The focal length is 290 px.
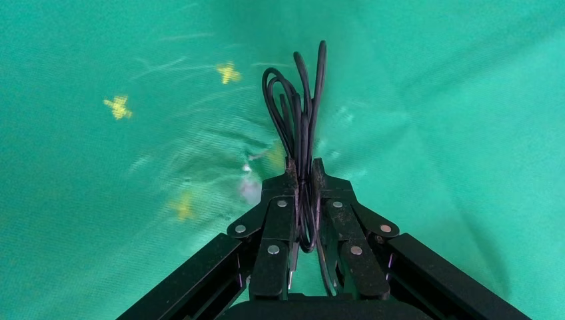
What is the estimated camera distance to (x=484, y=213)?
0.665 ft

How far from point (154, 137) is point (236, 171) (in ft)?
0.167

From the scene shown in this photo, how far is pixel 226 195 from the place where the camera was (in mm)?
174

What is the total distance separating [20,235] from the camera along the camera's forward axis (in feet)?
0.498

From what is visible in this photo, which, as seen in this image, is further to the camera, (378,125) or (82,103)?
(378,125)

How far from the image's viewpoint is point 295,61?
18.5 cm

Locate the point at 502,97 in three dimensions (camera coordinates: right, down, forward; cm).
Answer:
(15.8, -4.8, 20.9)

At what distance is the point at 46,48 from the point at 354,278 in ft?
0.656

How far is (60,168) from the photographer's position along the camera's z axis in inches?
6.23

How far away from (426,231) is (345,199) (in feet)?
0.359

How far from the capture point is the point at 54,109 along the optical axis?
16.0 centimetres

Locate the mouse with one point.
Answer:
(296, 107)

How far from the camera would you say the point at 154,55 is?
6.82 inches

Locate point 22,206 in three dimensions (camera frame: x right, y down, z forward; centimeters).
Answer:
(-13.9, 2.3, 15.3)

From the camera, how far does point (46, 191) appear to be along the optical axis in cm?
15.6

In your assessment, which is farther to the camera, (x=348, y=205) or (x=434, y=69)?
(x=434, y=69)
